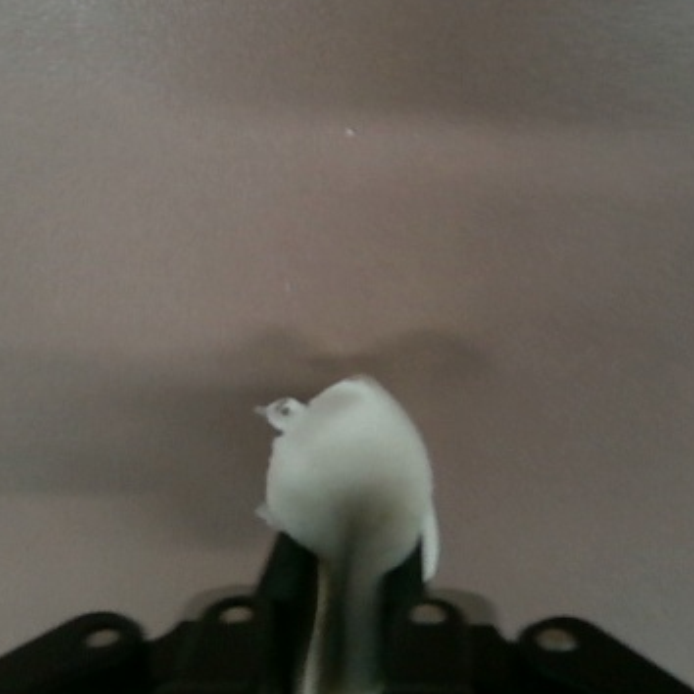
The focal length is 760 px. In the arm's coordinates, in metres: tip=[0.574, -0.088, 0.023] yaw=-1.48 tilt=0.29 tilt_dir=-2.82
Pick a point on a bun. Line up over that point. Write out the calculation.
Bun: pixel (346, 498)
Spot straight below the gripper: (350, 587)
Error right in the image ≈ 0.000 m
Error up in the image ≈ 0.032 m
Image right, in the arm's axes = (cos(yaw), sin(yaw)) = (cos(-1.48), sin(-1.48)) = (0.091, -0.996)
Image up, in the arm's axes = (-sin(yaw), cos(yaw)) = (0.996, 0.091)
Move = error right * image right + error up * image up = 0.000 * (0.091, -0.996) + 0.032 * (0.996, 0.091) = (0.032, 0.003) m
Goal = tip + move = (0.574, -0.088) + (0.032, 0.003) = (0.606, -0.085) m
Distance to move = sqrt(0.032^2 + 0.003^2) = 0.032 m
Lined up to begin with (within 0.02 m)? 0.032 >= 0.02, so no
